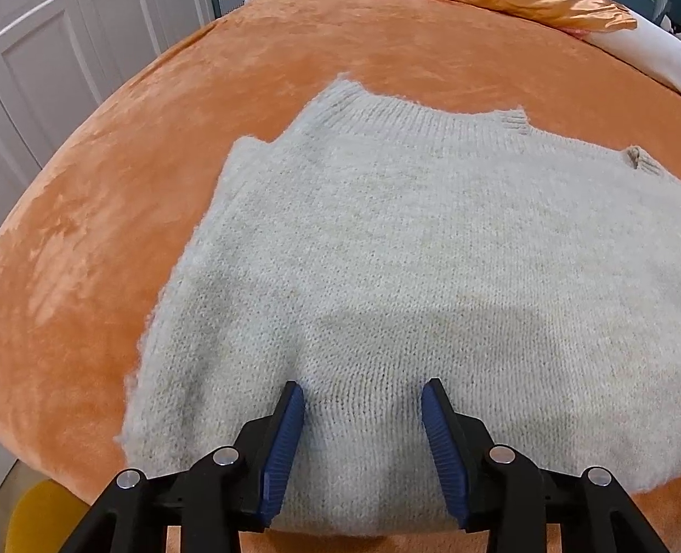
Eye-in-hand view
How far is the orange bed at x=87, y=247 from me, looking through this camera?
Roughly 18.5 centimetres.
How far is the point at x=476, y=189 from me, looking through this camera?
Roughly 18.0 centimetres.
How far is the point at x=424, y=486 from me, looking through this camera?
Roughly 10.1 centimetres.
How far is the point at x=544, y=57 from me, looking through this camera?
Roughly 40.4 centimetres.
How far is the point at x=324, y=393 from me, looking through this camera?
Roughly 12.2 centimetres.
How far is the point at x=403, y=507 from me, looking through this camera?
Roughly 9.9 centimetres.
